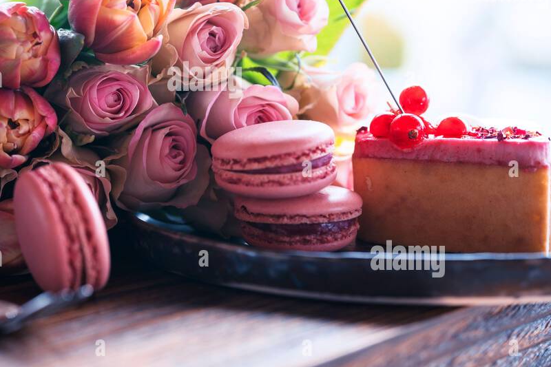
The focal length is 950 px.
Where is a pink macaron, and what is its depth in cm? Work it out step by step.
Pixel: (60, 228)
Opposite edges: (39, 167), (80, 286)
Apparent size = sqrt((80 - 39)^2 + (286 - 167)^2) = 126 px
Physical size: about 4.2 cm
Distance = focal length * physical size / apparent size = 950 * 4.2 / 126 = 31.7 cm
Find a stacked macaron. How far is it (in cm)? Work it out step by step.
Pixel: (286, 186)
Opposite edges: (229, 132), (348, 244)
Apparent size = sqrt((348 - 229)^2 + (244 - 132)^2) = 163 px
Physical size: about 6.2 cm
Distance = focal length * physical size / apparent size = 950 * 6.2 / 163 = 36.1 cm
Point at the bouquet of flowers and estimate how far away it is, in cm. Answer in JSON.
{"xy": [67, 102], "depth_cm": 37.2}
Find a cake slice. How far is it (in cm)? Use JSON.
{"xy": [454, 185], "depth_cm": 37.9}
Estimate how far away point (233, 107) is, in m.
0.396
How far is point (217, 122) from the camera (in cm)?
40.0
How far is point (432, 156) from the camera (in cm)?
38.1
